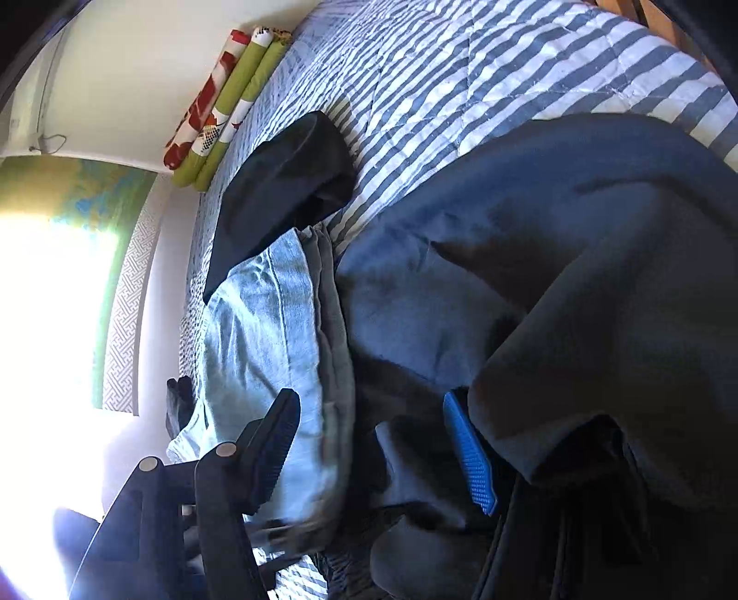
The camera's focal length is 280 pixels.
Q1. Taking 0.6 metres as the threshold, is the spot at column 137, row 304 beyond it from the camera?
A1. yes

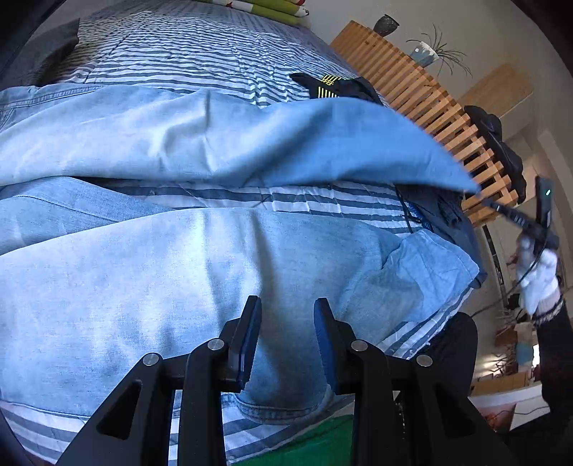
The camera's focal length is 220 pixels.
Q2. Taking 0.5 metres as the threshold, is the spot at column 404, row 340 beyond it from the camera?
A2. no

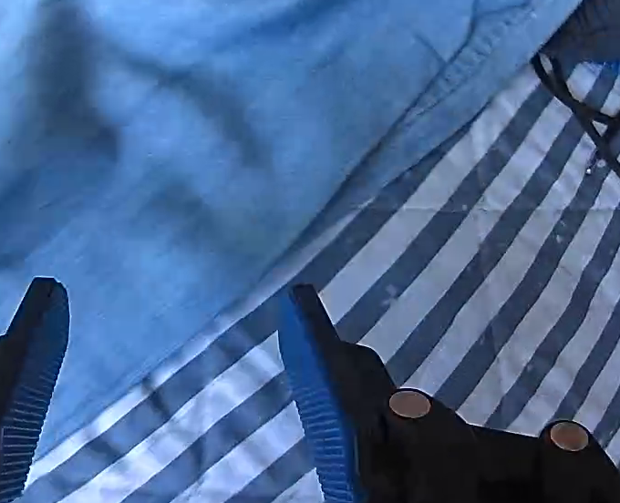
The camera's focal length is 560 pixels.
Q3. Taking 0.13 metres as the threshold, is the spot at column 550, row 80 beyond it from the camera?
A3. yes

